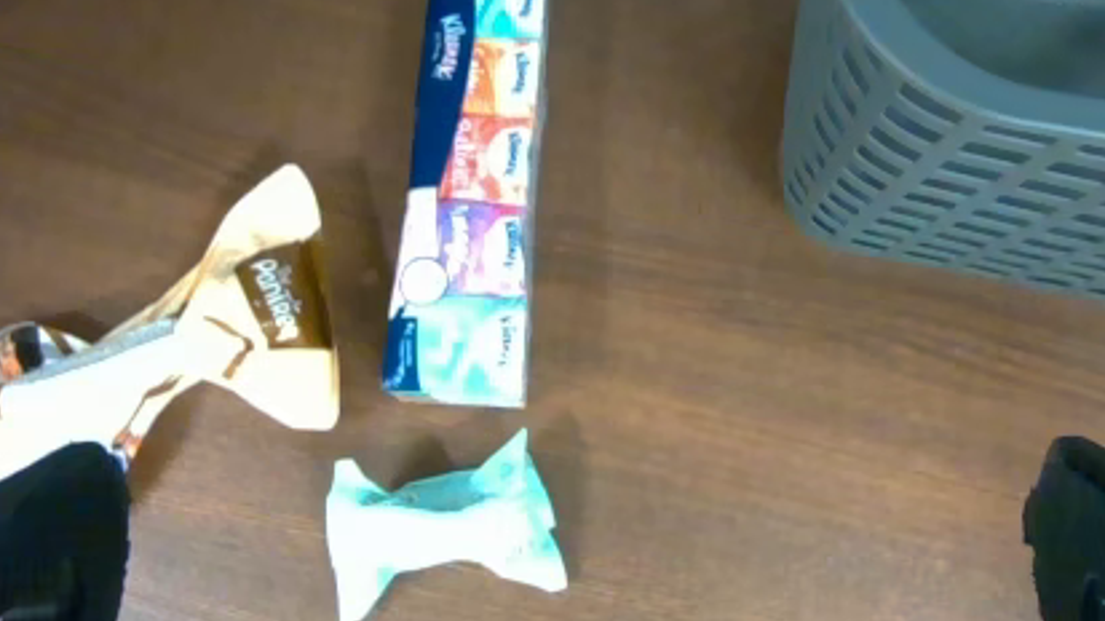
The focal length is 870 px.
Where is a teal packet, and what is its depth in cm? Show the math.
Pixel: (472, 515)
Edge pixels: (327, 545), (552, 508)
Size in pixels = √((552 − 327)² + (545 − 508)²) = 228 px
Actual size ≈ 11.5 cm
Distance = focal length × actual size ÷ size in pixels = 870 × 11.5 ÷ 228 = 43.9 cm
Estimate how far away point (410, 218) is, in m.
0.483
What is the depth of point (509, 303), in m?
0.468
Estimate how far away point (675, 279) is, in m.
0.540
